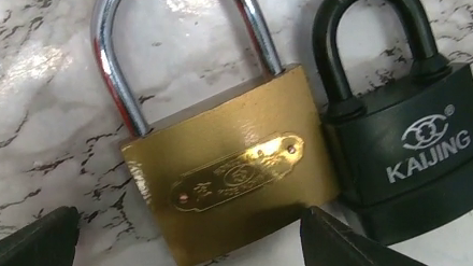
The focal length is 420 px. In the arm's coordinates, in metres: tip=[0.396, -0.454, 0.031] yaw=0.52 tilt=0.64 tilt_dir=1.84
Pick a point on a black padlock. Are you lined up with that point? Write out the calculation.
Black padlock: pixel (416, 158)
Where the gripper would land if lowered straight down: (188, 214)
Error right in the image ≈ 0.075 m
Error up in the image ≈ 0.022 m
Image right, in the arm's axes = (cos(yaw), sin(yaw)) = (cos(0.52), sin(0.52)) = (0.868, 0.497)
Image up, in the arm's axes = (-sin(yaw), cos(yaw)) = (-0.497, 0.868)
Move = error right · image right + error up · image up = 0.075 · (0.868, 0.497) + 0.022 · (-0.497, 0.868) = (0.054, 0.056) m
Target = tip + move = (0.396, -0.454) + (0.054, 0.056) = (0.450, -0.398) m
Distance to move = √(0.054² + 0.056²) = 0.078 m
Lined up (within 0.02 m)? 0.078 ≥ 0.02, so no
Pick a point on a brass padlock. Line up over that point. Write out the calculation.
Brass padlock: pixel (228, 169)
Where the gripper would land if lowered straight down: (188, 214)
Error right in the image ≈ 0.013 m
Error up in the image ≈ 0.018 m
Image right, in the arm's axes = (cos(yaw), sin(yaw)) = (cos(0.52), sin(0.52)) = (0.868, 0.497)
Image up, in the arm's axes = (-sin(yaw), cos(yaw)) = (-0.497, 0.868)
Move = error right · image right + error up · image up = 0.013 · (0.868, 0.497) + 0.018 · (-0.497, 0.868) = (0.002, 0.022) m
Target = tip + move = (0.396, -0.454) + (0.002, 0.022) = (0.398, -0.432) m
Distance to move = √(0.002² + 0.022²) = 0.022 m
Lined up to begin with (within 0.02 m)? 0.022 ≥ 0.02, so no
